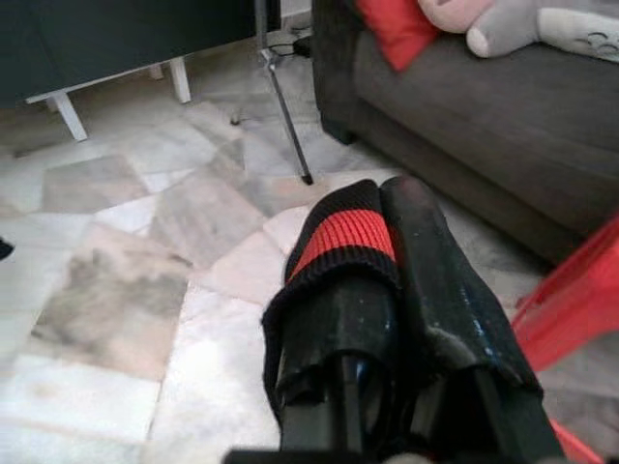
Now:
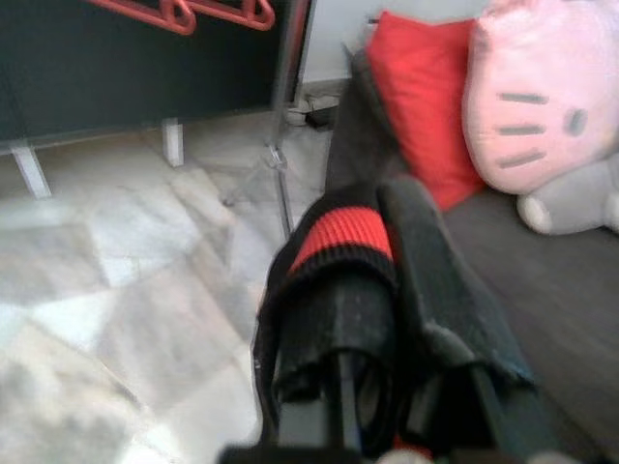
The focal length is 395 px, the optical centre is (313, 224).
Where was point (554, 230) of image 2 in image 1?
[497, 52]
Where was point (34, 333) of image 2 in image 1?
[100, 229]
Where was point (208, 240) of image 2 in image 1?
[223, 151]
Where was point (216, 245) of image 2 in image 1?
[230, 153]
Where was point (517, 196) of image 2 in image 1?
[465, 33]
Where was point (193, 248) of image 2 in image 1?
[213, 158]
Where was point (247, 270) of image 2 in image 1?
[260, 167]
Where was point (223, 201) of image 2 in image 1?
[231, 121]
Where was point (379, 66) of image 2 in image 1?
out of view
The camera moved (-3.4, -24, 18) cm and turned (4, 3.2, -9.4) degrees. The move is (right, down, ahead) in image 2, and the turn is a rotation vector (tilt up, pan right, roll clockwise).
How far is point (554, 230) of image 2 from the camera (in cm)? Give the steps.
In image 1: (497, 52)
Lens distortion: small
Without the rotation = (497, 52) rotated by (-4, -3.2, 9.4) degrees = (489, 116)
Disparity in y = 116 - 230 = -114 px
Pixels from centre = 116 - 224 = -108 px
Depth = (focal length × move down - pixels from centre × move ahead) / disparity = (395 × (-24) - (-108) × 18) / (-114) = (-9480 - (-1944)) / (-114) = -7536 / (-114) = 66.1 cm
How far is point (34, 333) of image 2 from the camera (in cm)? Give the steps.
In image 1: (100, 229)
Lens distortion: small
Without the rotation = (100, 229) rotated by (-4, -3.2, 9.4) degrees = (70, 219)
Disparity in y = 219 - 333 = -114 px
Pixels from centre = 219 - 224 = -5 px
Depth = (focal length × move down - pixels from centre × move ahead) / disparity = (395 × (-24) - (-5) × 18) / (-114) = (-9480 - (-90)) / (-114) = -9390 / (-114) = 82.4 cm
